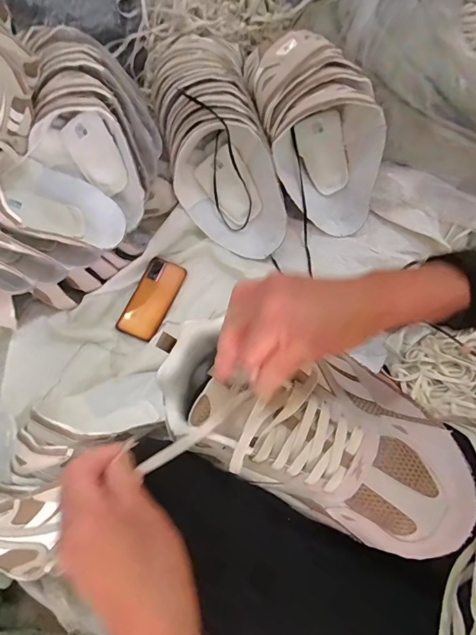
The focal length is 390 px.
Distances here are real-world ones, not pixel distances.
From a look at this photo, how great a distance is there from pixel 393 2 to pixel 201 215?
1.565 feet

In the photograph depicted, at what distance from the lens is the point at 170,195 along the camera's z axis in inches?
29.80

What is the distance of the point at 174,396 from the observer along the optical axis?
14.10 inches

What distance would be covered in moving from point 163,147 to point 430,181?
53.0cm

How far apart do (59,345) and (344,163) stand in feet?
2.11

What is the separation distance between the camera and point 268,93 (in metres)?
0.71

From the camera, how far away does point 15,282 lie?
64.8cm

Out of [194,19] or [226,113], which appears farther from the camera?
[194,19]

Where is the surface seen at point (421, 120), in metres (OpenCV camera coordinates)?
(0.327, -0.350, 0.718)

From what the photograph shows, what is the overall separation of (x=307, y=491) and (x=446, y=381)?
493mm

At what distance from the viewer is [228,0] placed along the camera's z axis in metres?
0.85

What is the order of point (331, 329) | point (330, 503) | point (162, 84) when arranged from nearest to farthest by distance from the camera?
point (331, 329)
point (330, 503)
point (162, 84)

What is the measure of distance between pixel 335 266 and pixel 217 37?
1.707 feet

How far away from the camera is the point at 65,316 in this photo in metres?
0.72

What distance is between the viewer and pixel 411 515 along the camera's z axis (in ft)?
0.92

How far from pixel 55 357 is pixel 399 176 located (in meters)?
0.74

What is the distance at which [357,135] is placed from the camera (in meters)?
0.75

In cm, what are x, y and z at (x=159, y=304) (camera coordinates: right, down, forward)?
(-15.3, -2.4, 75.9)

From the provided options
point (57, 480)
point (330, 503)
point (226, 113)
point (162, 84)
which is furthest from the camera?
point (162, 84)

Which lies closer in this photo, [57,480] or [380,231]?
[57,480]

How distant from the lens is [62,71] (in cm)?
64.7

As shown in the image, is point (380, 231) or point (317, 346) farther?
point (380, 231)

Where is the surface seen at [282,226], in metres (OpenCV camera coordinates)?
(0.084, -0.170, 0.752)
